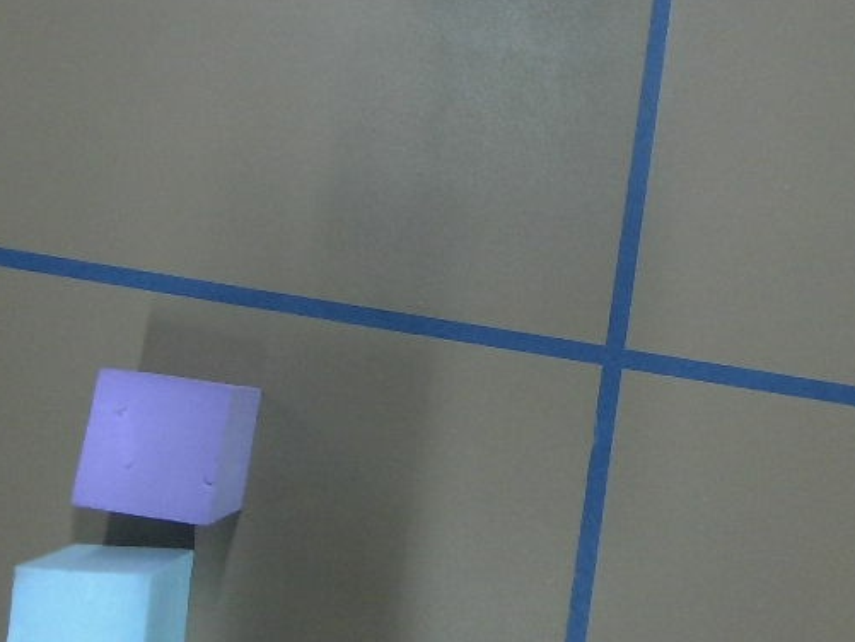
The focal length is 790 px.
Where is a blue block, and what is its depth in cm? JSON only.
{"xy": [96, 608], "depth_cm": 33.0}
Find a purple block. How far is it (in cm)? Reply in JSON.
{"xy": [168, 443], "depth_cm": 34.5}
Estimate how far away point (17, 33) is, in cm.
44.6
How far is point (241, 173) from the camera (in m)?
0.428
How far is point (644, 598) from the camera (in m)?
0.384
